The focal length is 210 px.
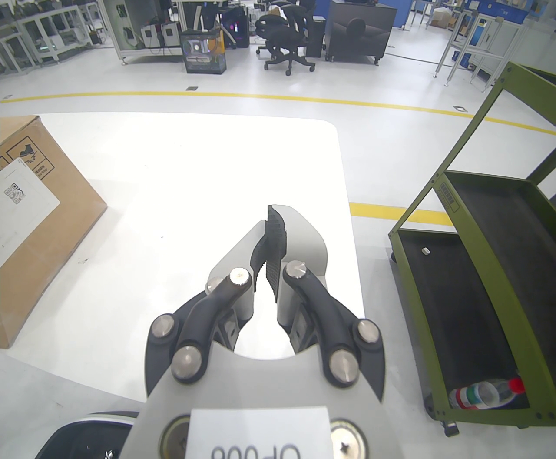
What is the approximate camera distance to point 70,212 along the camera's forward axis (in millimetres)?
294

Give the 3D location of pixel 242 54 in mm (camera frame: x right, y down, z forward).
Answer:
(-388, -2477, 2954)

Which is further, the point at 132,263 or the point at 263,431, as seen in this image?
the point at 132,263

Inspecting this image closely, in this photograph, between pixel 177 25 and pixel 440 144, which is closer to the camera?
pixel 440 144

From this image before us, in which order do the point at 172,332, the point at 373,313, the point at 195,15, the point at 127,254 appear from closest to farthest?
the point at 172,332, the point at 127,254, the point at 373,313, the point at 195,15

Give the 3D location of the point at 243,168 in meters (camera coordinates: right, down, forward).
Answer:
(-0.053, -0.108, 0.418)

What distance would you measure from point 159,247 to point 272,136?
1.138 feet

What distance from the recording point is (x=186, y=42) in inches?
92.30

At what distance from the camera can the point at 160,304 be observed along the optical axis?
0.850 ft

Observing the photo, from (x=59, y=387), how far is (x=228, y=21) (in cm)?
420.8

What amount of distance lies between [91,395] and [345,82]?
10.286 ft

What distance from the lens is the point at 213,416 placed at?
0.048 m

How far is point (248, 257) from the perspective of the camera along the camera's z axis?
98 millimetres

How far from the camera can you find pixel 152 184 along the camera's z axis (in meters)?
0.394

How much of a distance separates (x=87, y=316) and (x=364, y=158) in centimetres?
163.8

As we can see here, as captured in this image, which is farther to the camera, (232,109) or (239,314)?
(232,109)

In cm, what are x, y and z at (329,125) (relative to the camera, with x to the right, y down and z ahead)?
(15.1, -24.6, 51.8)

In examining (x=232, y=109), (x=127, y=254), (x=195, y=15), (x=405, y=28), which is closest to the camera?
(x=127, y=254)

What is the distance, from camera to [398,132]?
5.598 feet

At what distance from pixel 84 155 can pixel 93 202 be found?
8.41 inches

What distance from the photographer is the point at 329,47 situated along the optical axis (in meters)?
2.661

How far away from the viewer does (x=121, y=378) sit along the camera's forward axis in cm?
21.0

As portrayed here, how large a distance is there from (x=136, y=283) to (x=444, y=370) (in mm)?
894
